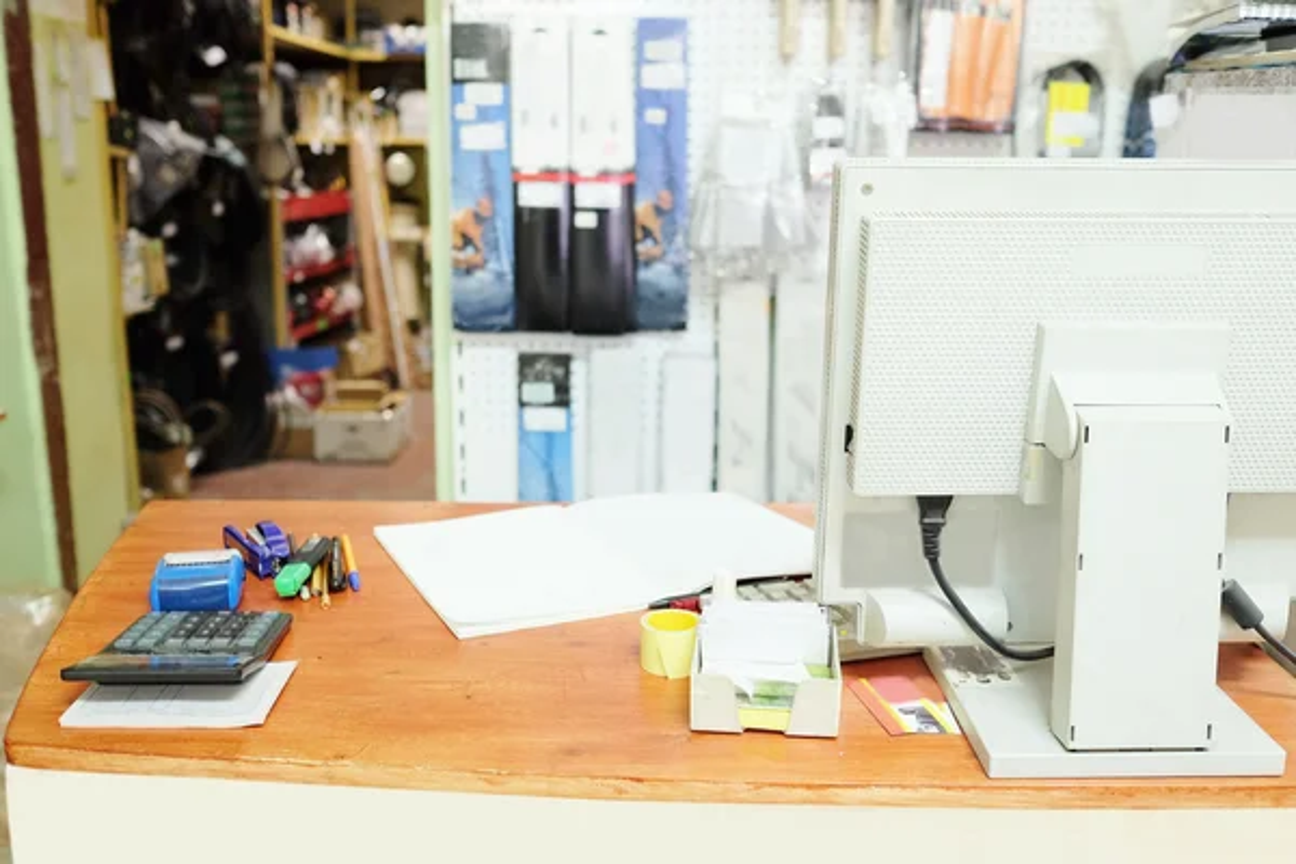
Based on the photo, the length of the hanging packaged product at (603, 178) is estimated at 0.44 metres.
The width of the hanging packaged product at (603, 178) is 0.09 metres.
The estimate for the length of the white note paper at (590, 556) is 0.38 metres.
